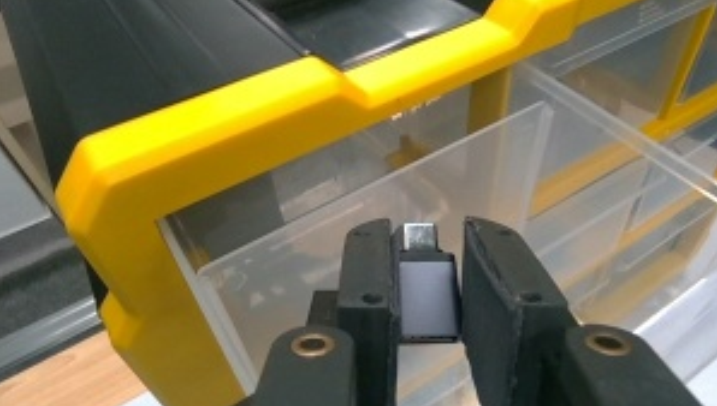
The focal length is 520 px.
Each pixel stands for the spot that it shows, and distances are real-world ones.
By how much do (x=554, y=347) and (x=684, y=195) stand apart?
0.271 ft

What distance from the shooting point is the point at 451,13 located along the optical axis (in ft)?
0.544

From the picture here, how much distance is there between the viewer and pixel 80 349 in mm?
468

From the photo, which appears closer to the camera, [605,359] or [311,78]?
[605,359]

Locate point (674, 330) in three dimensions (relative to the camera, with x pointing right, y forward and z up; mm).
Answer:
(60, 95, -24)

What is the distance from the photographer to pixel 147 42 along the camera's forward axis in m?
0.151

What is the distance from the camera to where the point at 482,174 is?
0.159 metres

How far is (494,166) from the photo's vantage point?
0.161m

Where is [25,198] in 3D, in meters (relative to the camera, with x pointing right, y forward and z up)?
(-0.829, 1.321, 0.011)

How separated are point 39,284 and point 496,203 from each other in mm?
1467

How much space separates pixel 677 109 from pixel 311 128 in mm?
228

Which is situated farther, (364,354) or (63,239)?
(63,239)

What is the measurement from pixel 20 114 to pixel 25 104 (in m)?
0.029

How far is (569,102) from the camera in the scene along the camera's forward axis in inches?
6.03

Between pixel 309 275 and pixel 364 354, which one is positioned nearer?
pixel 364 354

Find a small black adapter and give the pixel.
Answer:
(427, 301)

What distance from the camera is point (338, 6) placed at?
17.6 centimetres

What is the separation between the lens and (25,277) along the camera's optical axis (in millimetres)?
1361
